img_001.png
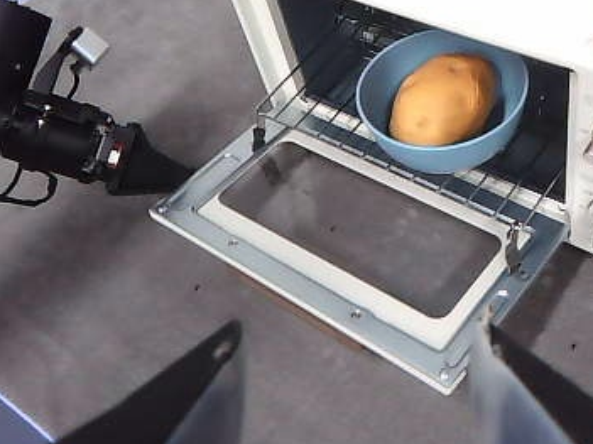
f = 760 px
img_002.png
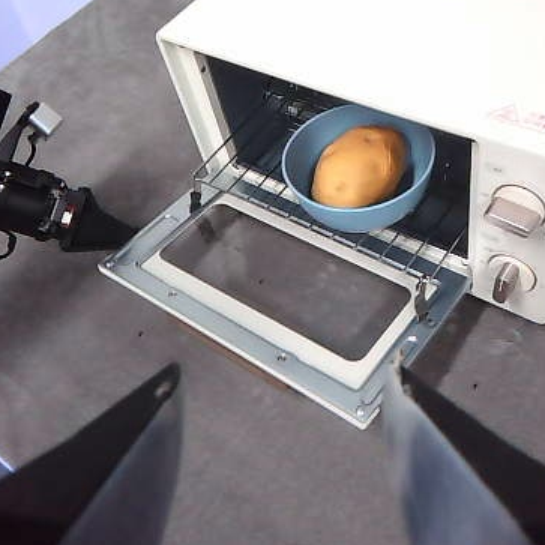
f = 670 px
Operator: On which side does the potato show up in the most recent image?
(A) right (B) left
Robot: A
